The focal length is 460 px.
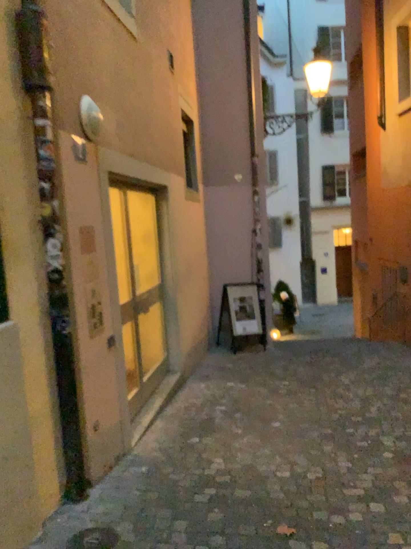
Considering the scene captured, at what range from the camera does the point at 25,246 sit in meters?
2.43

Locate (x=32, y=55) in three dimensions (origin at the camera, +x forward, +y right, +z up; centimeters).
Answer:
(251, -95, 117)

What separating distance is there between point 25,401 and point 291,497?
164 centimetres

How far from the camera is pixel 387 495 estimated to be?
8.90 ft

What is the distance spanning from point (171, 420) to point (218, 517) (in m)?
1.83

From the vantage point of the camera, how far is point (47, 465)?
8.40 feet

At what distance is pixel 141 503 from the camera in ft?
8.86

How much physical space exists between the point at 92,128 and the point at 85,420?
6.29ft

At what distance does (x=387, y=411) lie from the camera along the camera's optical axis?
4.28 meters

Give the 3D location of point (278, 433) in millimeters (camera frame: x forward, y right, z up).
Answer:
(3863, 624, -1392)

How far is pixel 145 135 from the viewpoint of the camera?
4590 millimetres

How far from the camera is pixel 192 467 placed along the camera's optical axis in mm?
3229

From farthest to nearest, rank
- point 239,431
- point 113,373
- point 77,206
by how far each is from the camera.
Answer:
point 239,431
point 113,373
point 77,206

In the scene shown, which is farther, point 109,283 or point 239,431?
point 239,431

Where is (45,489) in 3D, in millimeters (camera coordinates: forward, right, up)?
(2518, -881, -1214)

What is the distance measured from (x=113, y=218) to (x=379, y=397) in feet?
10.8

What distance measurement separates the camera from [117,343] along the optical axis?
3561 millimetres

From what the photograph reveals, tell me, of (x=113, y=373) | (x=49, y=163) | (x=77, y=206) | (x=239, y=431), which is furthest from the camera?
(x=239, y=431)

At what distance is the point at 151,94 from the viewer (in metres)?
4.80

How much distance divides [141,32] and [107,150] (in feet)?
5.62

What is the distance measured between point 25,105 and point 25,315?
1130mm

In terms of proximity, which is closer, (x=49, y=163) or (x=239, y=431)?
(x=49, y=163)
